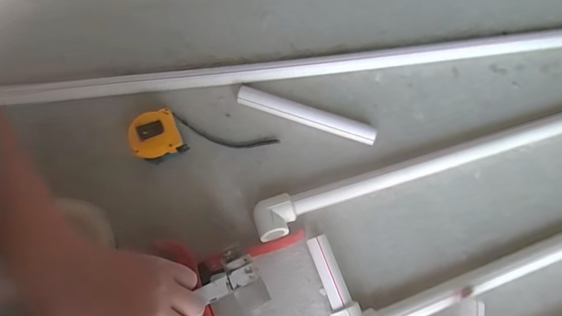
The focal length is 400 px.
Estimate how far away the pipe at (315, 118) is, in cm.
55.2
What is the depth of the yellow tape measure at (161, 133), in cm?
53.3
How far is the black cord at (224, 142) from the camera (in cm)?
54.6
